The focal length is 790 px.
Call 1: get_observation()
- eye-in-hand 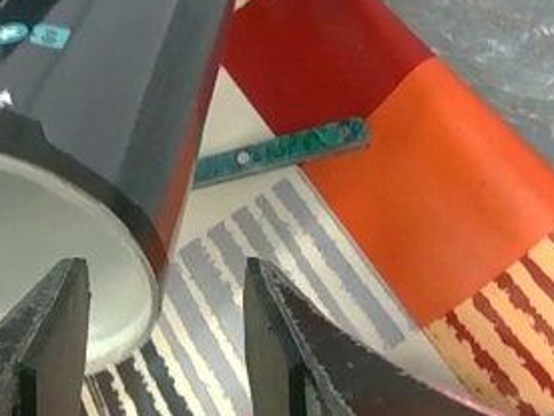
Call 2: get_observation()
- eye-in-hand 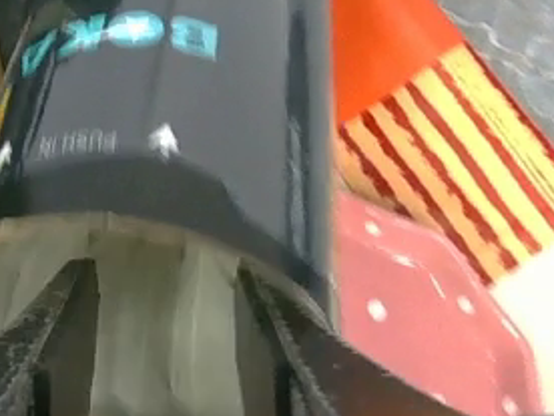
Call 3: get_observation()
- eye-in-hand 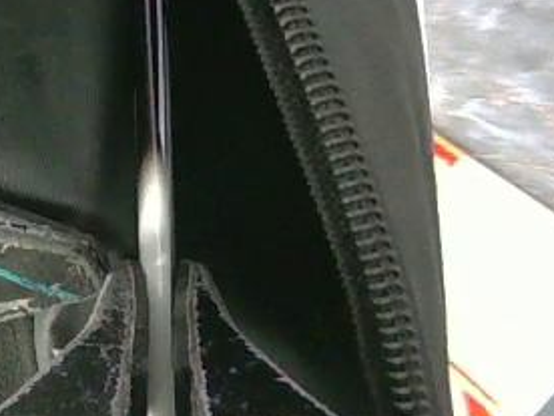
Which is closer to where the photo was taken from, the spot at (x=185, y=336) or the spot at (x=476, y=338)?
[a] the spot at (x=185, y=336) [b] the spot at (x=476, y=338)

a

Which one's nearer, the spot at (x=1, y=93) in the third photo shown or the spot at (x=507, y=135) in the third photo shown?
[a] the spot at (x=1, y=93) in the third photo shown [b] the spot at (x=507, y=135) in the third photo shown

a

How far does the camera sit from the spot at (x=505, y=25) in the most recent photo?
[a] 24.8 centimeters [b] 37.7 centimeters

b

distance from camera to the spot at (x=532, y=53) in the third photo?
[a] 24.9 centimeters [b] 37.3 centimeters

b

